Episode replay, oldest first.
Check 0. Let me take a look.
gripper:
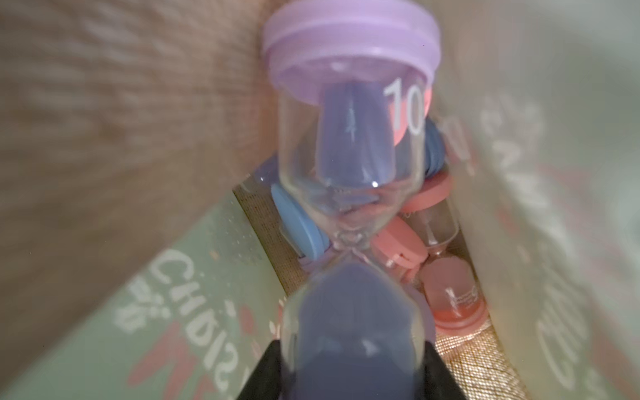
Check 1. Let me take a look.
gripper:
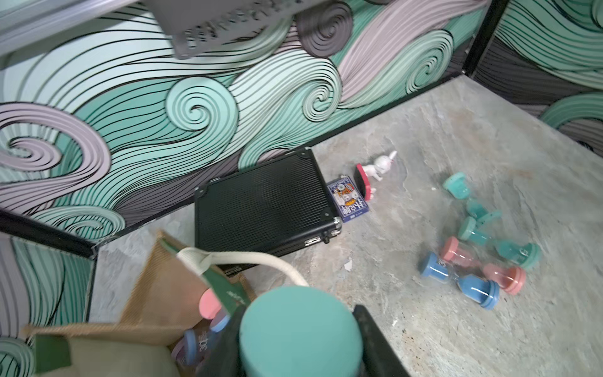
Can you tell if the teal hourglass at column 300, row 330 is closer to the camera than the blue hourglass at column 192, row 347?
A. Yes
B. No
A. Yes
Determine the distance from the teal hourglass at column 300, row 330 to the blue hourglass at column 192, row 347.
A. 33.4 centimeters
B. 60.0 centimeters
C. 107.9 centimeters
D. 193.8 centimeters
A. 33.4 centimeters
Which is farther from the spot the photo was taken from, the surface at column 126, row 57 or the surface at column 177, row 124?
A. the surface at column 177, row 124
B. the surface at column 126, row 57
A. the surface at column 177, row 124
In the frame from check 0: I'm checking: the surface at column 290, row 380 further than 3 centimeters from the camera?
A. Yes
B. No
A. Yes
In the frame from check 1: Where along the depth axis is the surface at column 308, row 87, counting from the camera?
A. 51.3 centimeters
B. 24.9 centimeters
A. 51.3 centimeters
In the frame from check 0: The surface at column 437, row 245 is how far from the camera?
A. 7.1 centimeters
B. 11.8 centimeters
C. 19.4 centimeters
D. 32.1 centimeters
C. 19.4 centimeters
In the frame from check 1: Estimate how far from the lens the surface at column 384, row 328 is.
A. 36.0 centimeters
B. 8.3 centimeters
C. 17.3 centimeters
A. 36.0 centimeters
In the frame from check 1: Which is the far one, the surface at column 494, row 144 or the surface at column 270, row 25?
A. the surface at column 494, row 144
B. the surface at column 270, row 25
A. the surface at column 494, row 144
